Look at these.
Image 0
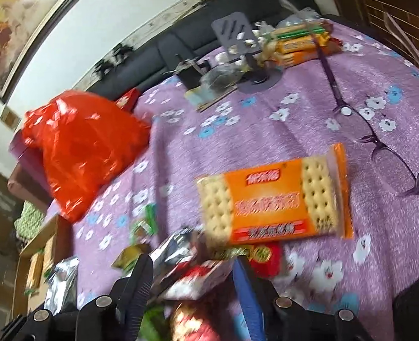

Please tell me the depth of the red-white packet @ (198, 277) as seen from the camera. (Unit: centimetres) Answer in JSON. {"answer_cm": 13.5}
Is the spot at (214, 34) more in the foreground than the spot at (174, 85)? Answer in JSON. {"answer": false}
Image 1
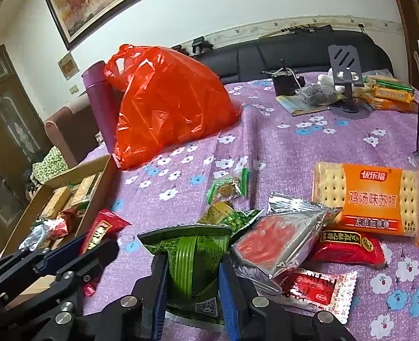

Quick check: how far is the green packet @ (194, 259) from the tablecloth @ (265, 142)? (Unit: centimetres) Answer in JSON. {"answer_cm": 24.9}
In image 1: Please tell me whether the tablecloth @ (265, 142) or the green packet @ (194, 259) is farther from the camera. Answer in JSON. {"answer": "tablecloth"}
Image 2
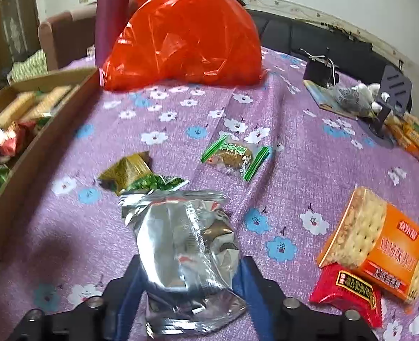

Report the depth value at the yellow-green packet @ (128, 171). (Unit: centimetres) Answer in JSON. {"answer_cm": 16.5}
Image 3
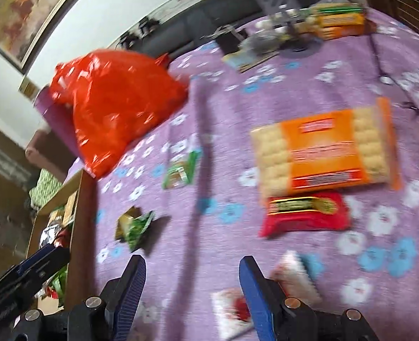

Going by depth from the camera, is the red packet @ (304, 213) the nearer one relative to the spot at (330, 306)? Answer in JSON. {"answer": false}
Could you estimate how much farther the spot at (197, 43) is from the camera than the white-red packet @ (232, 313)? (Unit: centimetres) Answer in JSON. {"answer_cm": 113.1}
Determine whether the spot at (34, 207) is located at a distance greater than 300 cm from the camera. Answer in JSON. {"answer": false}
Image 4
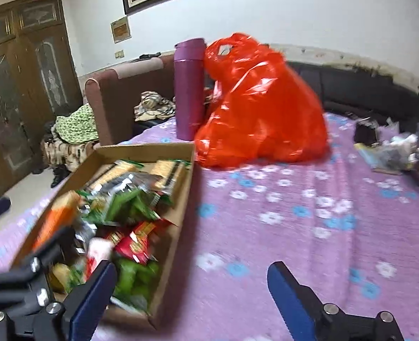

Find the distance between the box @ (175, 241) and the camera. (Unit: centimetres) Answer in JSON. {"answer_cm": 20.1}
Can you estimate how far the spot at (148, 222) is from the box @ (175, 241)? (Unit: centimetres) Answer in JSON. {"answer_cm": 3.5}
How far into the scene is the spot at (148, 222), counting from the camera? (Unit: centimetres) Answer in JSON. {"answer_cm": 21.0}
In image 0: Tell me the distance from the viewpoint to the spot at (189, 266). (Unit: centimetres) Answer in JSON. {"answer_cm": 14.6}
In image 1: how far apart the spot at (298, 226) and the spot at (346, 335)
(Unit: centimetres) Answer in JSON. {"answer_cm": 10.0}
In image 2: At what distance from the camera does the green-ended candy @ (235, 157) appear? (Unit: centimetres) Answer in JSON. {"answer_cm": 19.5}
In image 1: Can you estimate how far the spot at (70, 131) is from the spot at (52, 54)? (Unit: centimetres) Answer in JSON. {"answer_cm": 172.1}
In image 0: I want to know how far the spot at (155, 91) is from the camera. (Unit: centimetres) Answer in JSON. {"answer_cm": 57.7}
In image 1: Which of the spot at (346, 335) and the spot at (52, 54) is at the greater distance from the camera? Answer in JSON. {"answer": "spot at (52, 54)"}
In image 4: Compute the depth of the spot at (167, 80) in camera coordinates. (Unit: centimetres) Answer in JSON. {"answer_cm": 162.6}
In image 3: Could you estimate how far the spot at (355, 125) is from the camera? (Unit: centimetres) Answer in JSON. {"answer_cm": 13.2}
